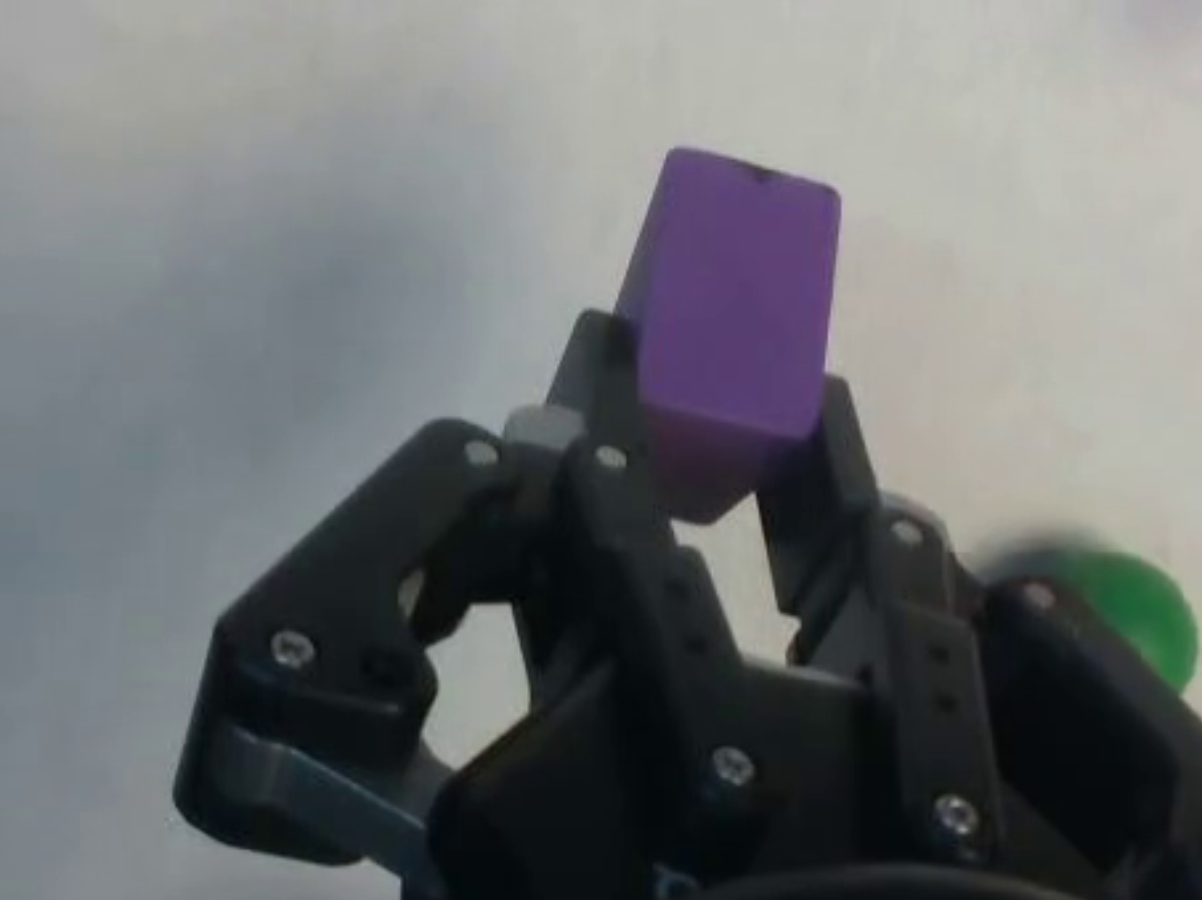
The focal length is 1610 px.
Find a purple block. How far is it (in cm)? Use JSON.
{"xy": [723, 303], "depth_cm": 21.5}
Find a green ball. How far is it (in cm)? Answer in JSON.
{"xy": [1142, 603], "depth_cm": 36.6}
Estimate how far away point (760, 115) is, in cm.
33.4
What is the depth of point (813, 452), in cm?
20.8
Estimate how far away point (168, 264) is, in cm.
33.9
